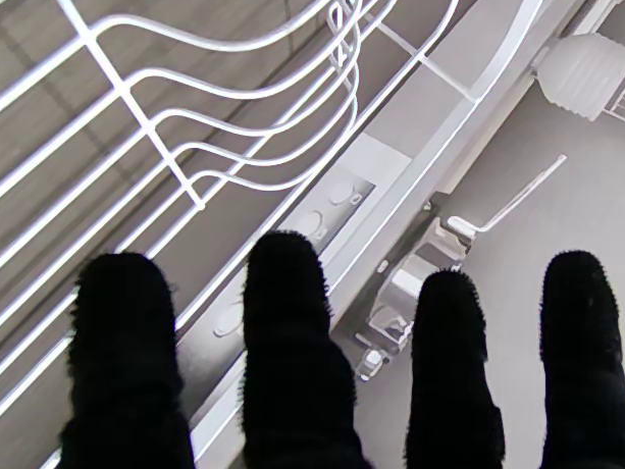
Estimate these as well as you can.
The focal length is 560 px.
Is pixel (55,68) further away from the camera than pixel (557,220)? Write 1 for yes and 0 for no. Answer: 0
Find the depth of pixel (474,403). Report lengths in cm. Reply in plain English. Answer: Pixel (474,403) sits about 11.9 cm away.
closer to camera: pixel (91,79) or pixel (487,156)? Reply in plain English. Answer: Pixel (91,79).
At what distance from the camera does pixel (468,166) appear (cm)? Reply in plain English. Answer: That's 49.1 cm.
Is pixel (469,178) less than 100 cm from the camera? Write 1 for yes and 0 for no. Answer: 1
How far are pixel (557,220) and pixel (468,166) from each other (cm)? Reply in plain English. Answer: Around 9.3 cm, point to point.
